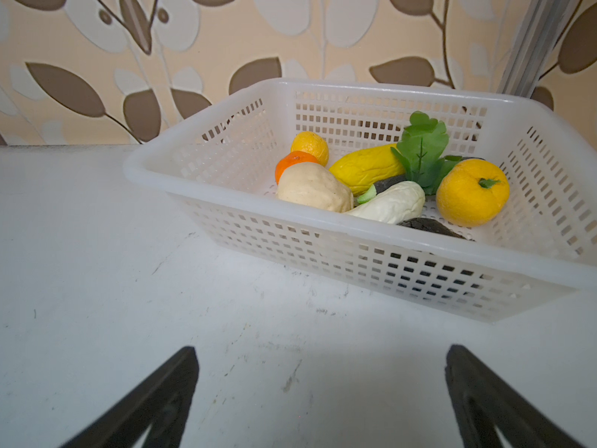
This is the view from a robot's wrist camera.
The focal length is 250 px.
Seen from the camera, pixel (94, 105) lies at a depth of 493 mm.
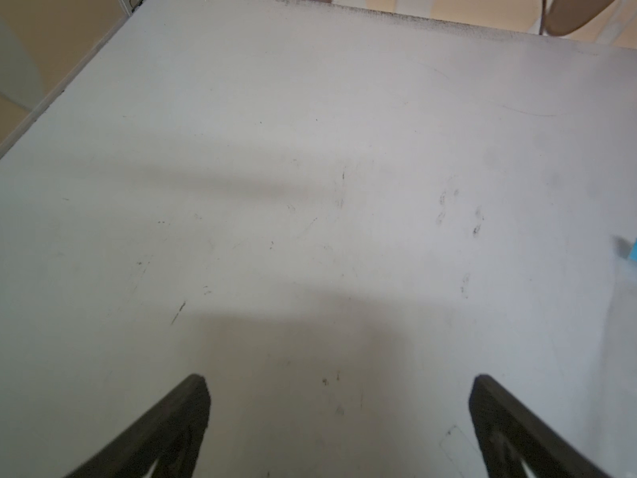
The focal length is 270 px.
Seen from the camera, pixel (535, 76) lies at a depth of 257 mm.
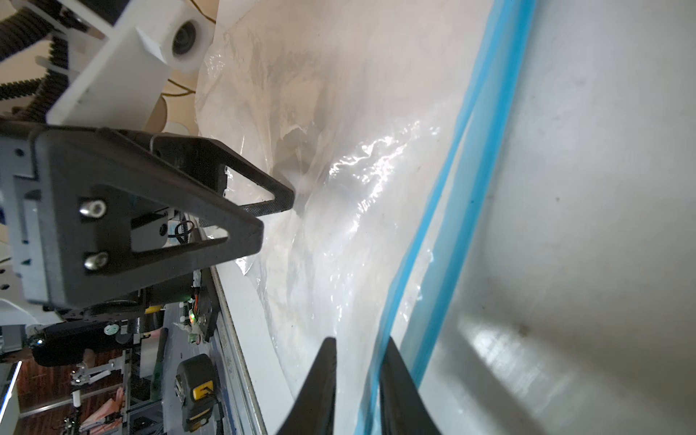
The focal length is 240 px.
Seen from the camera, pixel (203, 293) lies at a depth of 363 mm.
